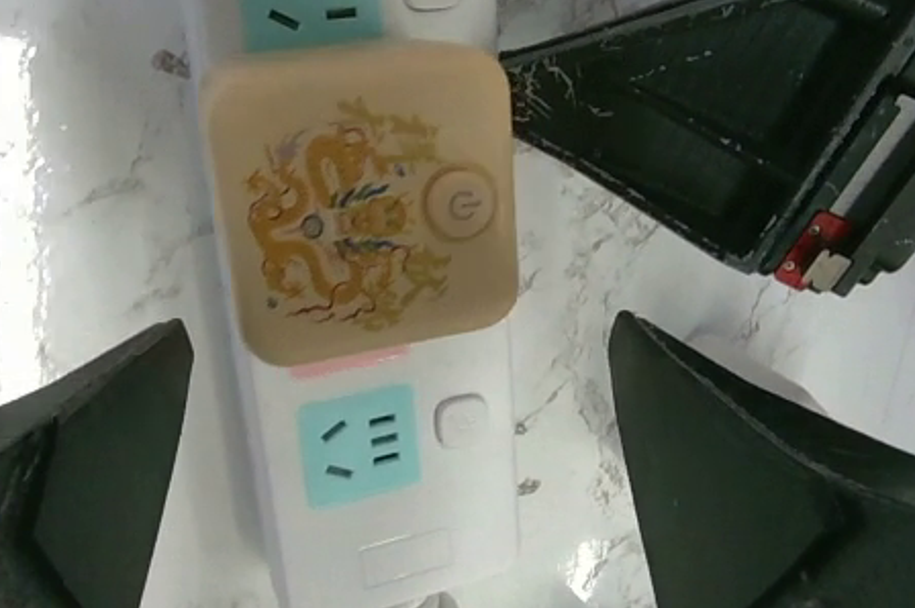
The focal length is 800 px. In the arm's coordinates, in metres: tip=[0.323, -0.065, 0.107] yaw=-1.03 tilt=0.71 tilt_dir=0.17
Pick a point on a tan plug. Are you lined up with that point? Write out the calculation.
Tan plug: at (356, 203)
Going straight down, the gripper lands at: (391, 332)
Offset right in the picture: about -0.007 m
Offset up in the picture: about 0.025 m
Picture right, in the arm's axes = (cos(yaw), sin(yaw)) = (cos(-1.03), sin(-1.03)) = (0.515, -0.857)
Picture up, in the arm's axes = (-sin(yaw), cos(yaw)) = (0.857, 0.515)
Move = offset right * picture right + offset up * picture up = -0.007 * (0.515, -0.857) + 0.025 * (0.857, 0.515) = (0.018, 0.019) m
Target = tip + move = (0.323, -0.065) + (0.018, 0.019) = (0.341, -0.046) m
Distance to move = sqrt(0.018^2 + 0.019^2) = 0.026 m
Lined up (within 0.02 m)? 0.026 >= 0.02, so no
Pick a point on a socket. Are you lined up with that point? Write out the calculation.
Socket: at (364, 466)
Going straight down, the gripper lands at: (391, 332)
Offset right in the picture: about 0.010 m (measured in the arm's xy plane; from this camera angle, the point appears left of the landing spot)
Offset up in the picture: about -0.064 m
Picture right, in the arm's axes = (cos(yaw), sin(yaw)) = (cos(-1.03), sin(-1.03)) = (0.515, -0.857)
Picture up, in the arm's axes = (-sin(yaw), cos(yaw)) = (0.857, 0.515)
Move = offset right * picture right + offset up * picture up = 0.010 * (0.515, -0.857) + (-0.064) * (0.857, 0.515) = (-0.050, -0.042) m
Target = tip + move = (0.323, -0.065) + (-0.050, -0.042) = (0.273, -0.107) m
Distance to move = sqrt((-0.050)^2 + (-0.042)^2) = 0.065 m
Lined up (within 0.02 m)? 0.065 >= 0.02, so no
